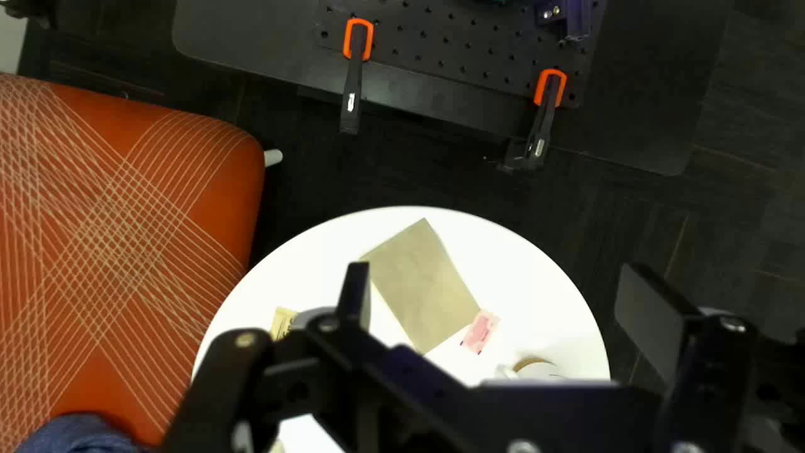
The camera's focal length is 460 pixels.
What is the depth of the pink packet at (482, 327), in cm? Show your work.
Actual size ≈ 5.9 cm
Edges: (469, 349), (491, 314)
Size in the image = √((491 - 469)² + (349 - 314)²) = 41 px
Depth = focal length · actual size / size in the image = 460 · 5.9 / 41 = 66.2 cm
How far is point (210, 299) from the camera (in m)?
0.873
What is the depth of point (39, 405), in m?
0.868
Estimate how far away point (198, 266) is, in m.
0.862
